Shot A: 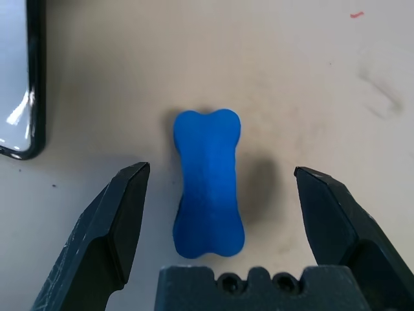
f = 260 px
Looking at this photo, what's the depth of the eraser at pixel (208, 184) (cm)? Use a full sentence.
Measured from the camera, the eraser at pixel (208, 184) is 11.5 cm away.
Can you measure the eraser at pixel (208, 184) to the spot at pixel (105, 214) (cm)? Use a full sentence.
Going straight from the eraser at pixel (208, 184) to the spot at pixel (105, 214) covers 4.9 cm.
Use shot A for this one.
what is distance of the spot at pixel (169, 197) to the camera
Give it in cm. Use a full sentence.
The spot at pixel (169, 197) is at a depth of 13.1 cm.
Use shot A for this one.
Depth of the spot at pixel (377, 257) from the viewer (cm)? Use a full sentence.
In camera coordinates, the spot at pixel (377, 257) has a depth of 7.0 cm.
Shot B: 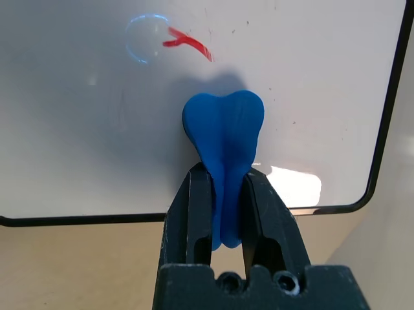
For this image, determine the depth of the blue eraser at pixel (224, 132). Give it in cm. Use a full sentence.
The blue eraser at pixel (224, 132) has a depth from the camera of 11.0 cm.
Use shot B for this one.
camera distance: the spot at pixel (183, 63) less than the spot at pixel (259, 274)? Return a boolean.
false
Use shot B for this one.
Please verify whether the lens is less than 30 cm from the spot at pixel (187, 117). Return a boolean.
true
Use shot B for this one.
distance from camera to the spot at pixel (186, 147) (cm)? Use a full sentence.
The distance between the lens and the spot at pixel (186, 147) is 13.9 cm.
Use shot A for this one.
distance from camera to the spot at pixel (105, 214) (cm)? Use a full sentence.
The spot at pixel (105, 214) is at a depth of 7.9 cm.
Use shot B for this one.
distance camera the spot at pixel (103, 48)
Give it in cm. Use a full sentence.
The range from the camera to the spot at pixel (103, 48) is 11.6 cm.
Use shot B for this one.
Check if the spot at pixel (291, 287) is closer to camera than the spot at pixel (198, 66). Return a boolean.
true
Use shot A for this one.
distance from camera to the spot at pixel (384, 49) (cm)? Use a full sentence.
The camera's distance to the spot at pixel (384, 49) comes out to 15.0 cm.
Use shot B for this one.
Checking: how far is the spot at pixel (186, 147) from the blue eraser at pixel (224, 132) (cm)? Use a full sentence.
Taking depth into account, the spot at pixel (186, 147) and the blue eraser at pixel (224, 132) are 3.5 cm apart.
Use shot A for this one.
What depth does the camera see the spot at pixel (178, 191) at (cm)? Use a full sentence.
From where the picture was taken, the spot at pixel (178, 191) is about 13.1 cm away.
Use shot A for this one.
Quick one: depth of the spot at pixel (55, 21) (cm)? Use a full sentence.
The camera sees the spot at pixel (55, 21) at a depth of 14.4 cm.
